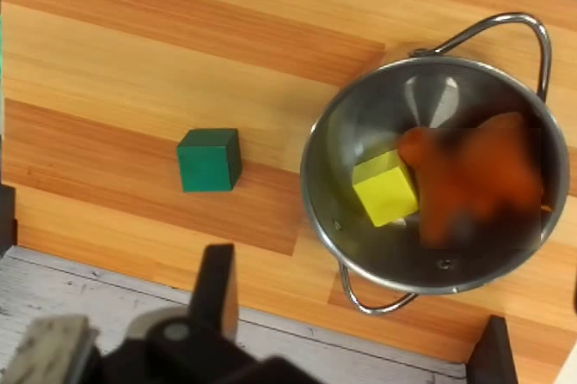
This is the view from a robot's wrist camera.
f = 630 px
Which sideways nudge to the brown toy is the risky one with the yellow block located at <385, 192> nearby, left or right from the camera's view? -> left
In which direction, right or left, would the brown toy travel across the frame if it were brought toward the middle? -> left
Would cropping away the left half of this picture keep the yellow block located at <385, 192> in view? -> yes
